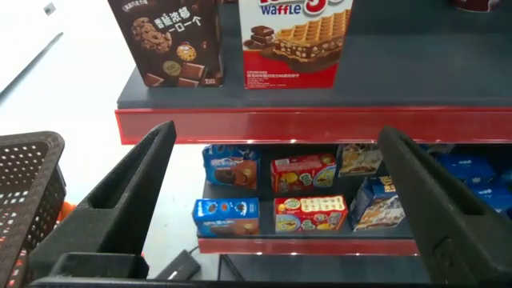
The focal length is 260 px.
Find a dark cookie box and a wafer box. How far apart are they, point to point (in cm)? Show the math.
Dark cookie box: pixel (170, 28), depth ≈ 23.2 cm
Wafer box: pixel (294, 30), depth ≈ 22.5 cm
Difference in the image plane ≈ 10.9 cm
Depth difference = 23.2 - 22.5 = 0.7 cm
Total distance = sqrt(difference in the image plane^2 + depth difference^2) = sqrt(10.9^2 + 0.7^2) = 10.9 cm
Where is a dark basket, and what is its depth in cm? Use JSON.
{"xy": [27, 217], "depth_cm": 27.5}
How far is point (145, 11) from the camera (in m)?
0.220
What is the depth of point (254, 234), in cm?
56.3
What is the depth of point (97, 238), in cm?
6.8
